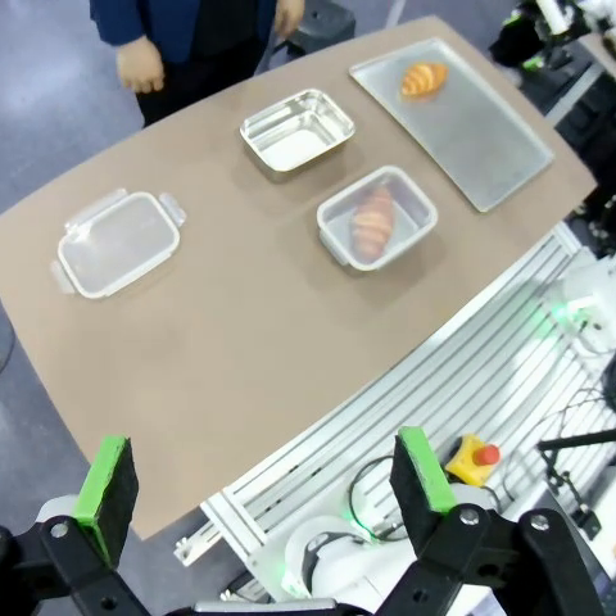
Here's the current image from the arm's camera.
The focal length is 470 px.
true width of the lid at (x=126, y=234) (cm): 21.5
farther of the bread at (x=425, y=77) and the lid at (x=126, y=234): bread
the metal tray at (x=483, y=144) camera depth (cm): 86.2
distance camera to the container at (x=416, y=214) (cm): 77.1
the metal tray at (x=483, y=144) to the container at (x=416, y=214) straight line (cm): 28.4
